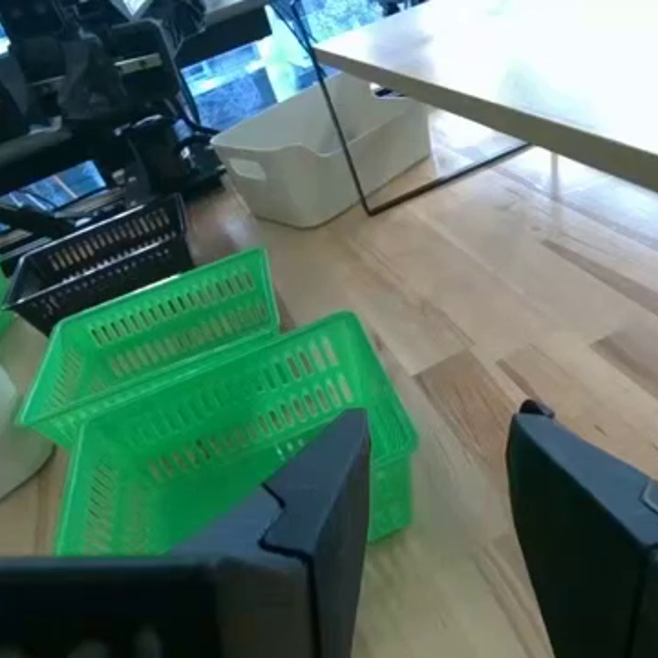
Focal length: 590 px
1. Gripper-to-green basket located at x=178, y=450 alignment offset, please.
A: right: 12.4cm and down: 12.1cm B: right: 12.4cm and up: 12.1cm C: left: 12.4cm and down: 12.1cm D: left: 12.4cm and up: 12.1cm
C
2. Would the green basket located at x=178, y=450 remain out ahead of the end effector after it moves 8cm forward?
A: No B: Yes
B
